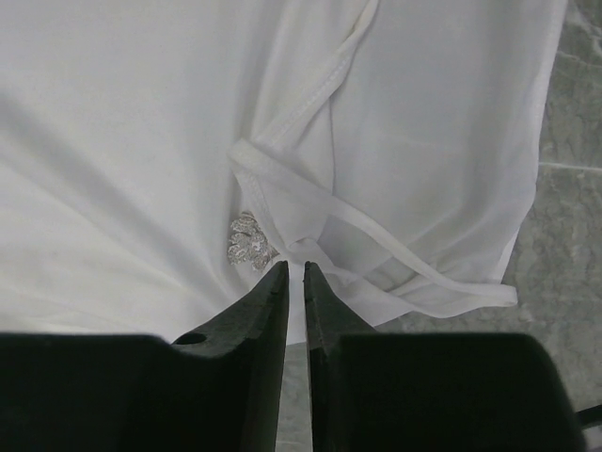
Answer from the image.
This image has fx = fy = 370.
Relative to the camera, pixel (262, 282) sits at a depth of 11.9cm.
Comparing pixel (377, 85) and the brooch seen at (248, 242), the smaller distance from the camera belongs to pixel (377, 85).
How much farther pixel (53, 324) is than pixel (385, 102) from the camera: 4.8cm.
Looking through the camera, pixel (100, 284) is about 18.9cm away.
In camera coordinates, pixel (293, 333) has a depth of 21.3cm.
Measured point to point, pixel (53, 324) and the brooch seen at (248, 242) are 12.3cm apart.
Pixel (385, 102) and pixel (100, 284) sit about 16.5cm from each other.
